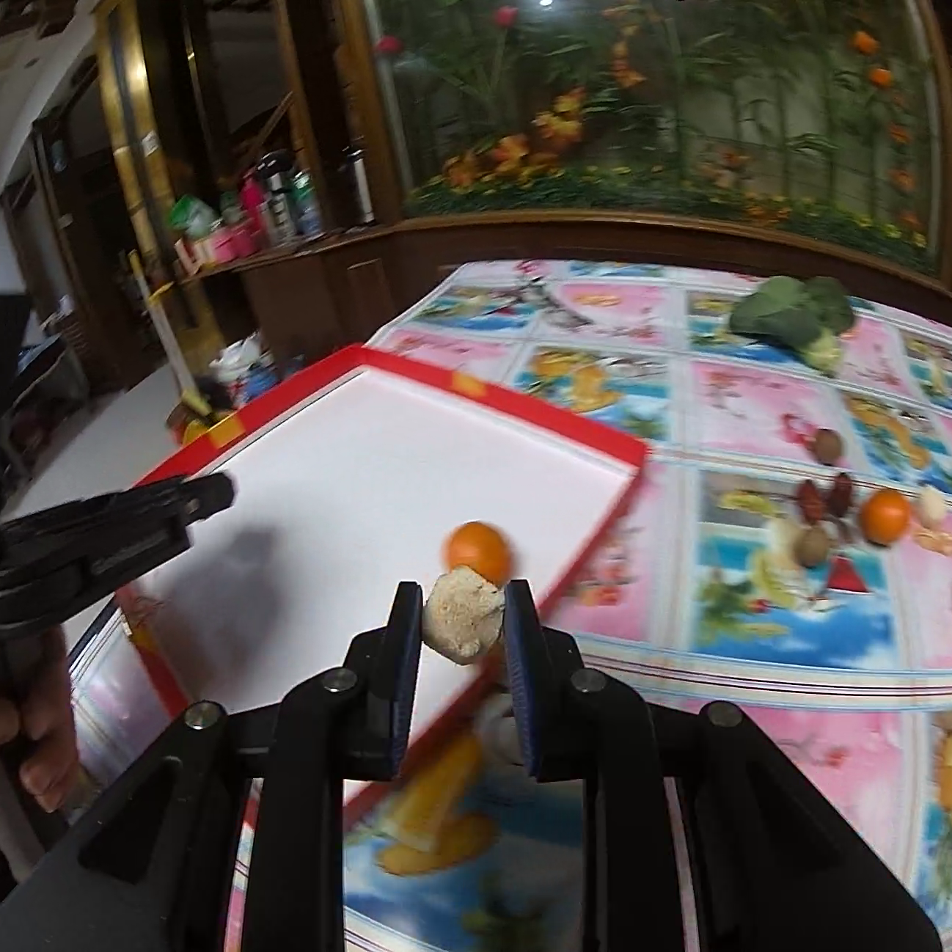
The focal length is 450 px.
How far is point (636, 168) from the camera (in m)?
0.92
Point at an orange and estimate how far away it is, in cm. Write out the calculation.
Pixel: (474, 546)
Opposite edges: (447, 539), (511, 561)
Apparent size = sqrt((511 - 447)**2 + (561 - 539)**2) = 68 px
Real size ~ 2.9 cm
Depth = focal length * real size / apparent size = 450 * 2.9 / 68 = 19.2 cm
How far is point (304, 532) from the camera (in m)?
0.24
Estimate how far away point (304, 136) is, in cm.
105.2
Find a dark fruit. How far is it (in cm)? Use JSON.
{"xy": [808, 496], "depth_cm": 19.5}
